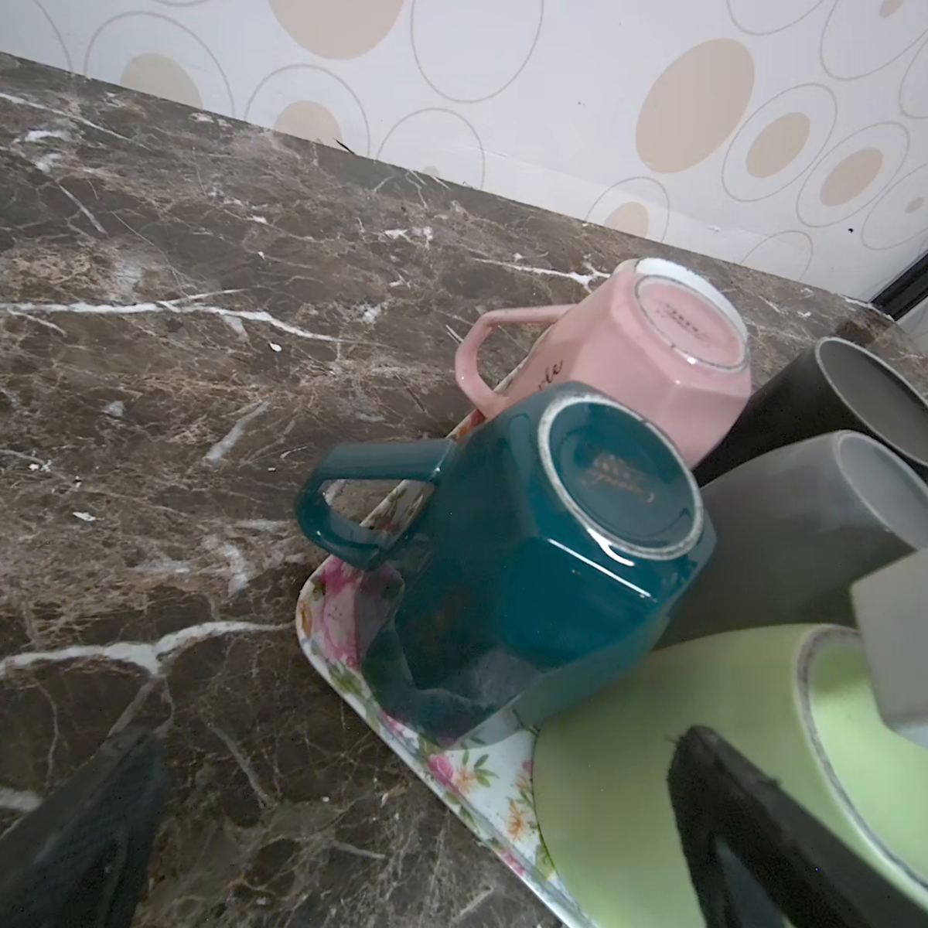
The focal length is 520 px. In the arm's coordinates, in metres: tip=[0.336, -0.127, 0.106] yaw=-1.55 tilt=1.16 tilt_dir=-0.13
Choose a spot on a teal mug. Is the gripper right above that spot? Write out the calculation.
Teal mug: at (523, 609)
Spot straight below the gripper: (306, 827)
Error right in the image ≈ 0.032 m
Error up in the image ≈ 0.035 m
Image right, in the arm's axes = (cos(yaw), sin(yaw)) = (cos(-1.55), sin(-1.55)) = (0.021, -1.000)
Image up, in the arm's axes = (-sin(yaw), cos(yaw)) = (1.000, 0.021)
Move = error right * image right + error up * image up = 0.032 * (0.021, -1.000) + 0.035 * (1.000, 0.021) = (0.036, -0.031) m
New position = tip + move = (0.336, -0.127) + (0.036, -0.031) = (0.372, -0.158) m
Length of the move = sqrt(0.036^2 + (-0.031)^2) = 0.048 m
Lined up (within 0.02 m)? 0.048 >= 0.02, so no
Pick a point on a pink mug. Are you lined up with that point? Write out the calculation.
Pink mug: at (602, 370)
Spot straight below the gripper: (306, 827)
Error right in the image ≈ 0.069 m
Error up in the image ≈ 0.118 m
Image right, in the arm's axes = (cos(yaw), sin(yaw)) = (cos(-1.55), sin(-1.55)) = (0.021, -1.000)
Image up, in the arm's axes = (-sin(yaw), cos(yaw)) = (1.000, 0.021)
Move = error right * image right + error up * image up = 0.069 * (0.021, -1.000) + 0.118 * (1.000, 0.021) = (0.119, -0.067) m
New position = tip + move = (0.336, -0.127) + (0.119, -0.067) = (0.455, -0.194) m
Length of the move = sqrt(0.119^2 + (-0.067)^2) = 0.137 m
Lined up (within 0.02 m)? 0.137 >= 0.02, so no
